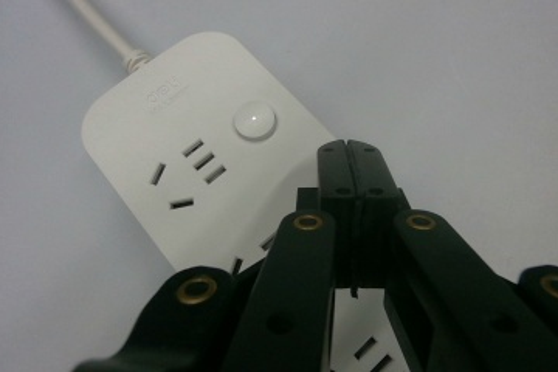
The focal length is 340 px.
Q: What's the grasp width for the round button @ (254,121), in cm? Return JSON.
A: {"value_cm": 1.5}
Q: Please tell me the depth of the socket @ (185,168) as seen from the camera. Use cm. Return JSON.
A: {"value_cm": 11.2}
